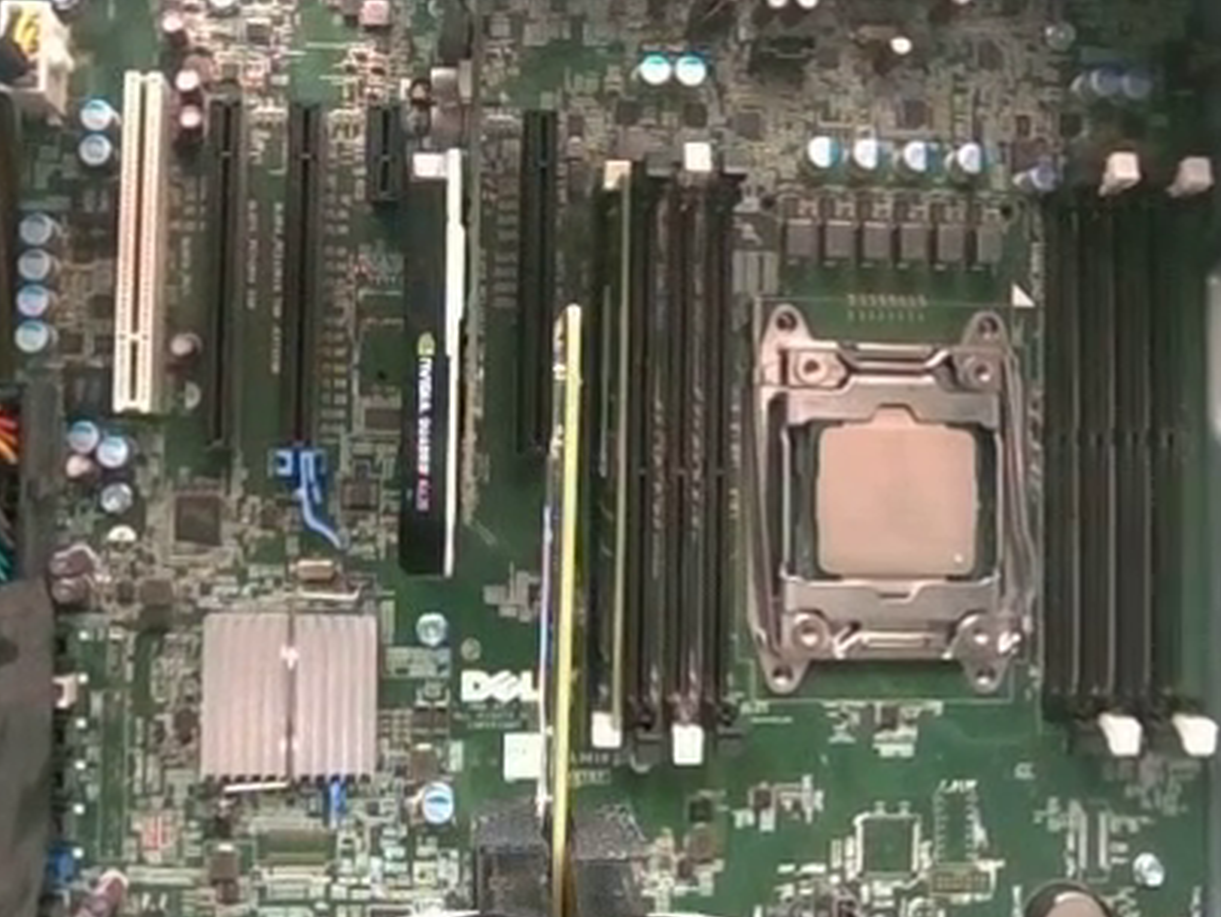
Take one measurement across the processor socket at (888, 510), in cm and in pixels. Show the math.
Actual span: about 8.4 cm
Opposite edges: (888, 344), (888, 660)
Span in the image = 660 - 344 = 316 px
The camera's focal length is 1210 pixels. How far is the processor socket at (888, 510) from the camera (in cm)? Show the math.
Distance = focal length * actual span / span in the image = 1210 * 8.4 / 316 = 32.2 cm
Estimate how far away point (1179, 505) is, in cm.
32.5
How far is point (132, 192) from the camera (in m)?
0.301
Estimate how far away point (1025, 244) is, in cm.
33.0
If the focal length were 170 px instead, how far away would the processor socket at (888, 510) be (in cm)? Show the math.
Distance = focal length * actual span / span in the image = 170 * 8.4 / 316 = 4.5 cm
